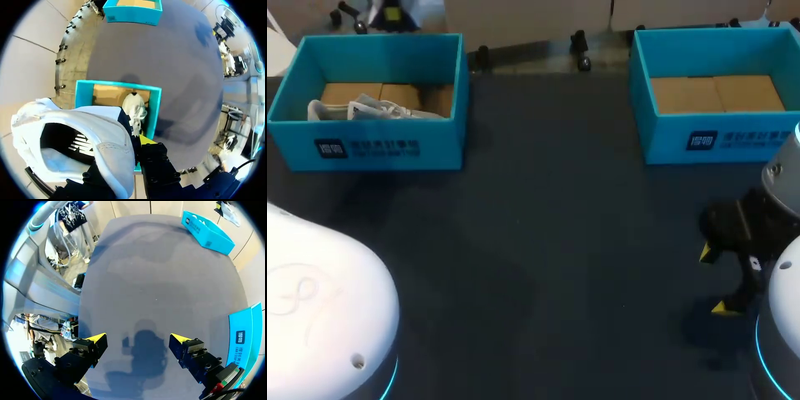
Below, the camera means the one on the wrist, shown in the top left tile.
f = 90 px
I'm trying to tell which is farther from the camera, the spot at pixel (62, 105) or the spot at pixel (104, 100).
the spot at pixel (62, 105)
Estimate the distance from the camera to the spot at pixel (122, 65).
about 39.9 cm
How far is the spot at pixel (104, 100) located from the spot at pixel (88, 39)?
about 138.9 cm
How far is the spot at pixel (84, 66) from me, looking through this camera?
about 112.9 cm
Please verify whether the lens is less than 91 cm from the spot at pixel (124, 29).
yes
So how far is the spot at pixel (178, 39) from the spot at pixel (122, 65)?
about 38.6 cm
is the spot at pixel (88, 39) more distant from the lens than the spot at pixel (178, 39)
yes
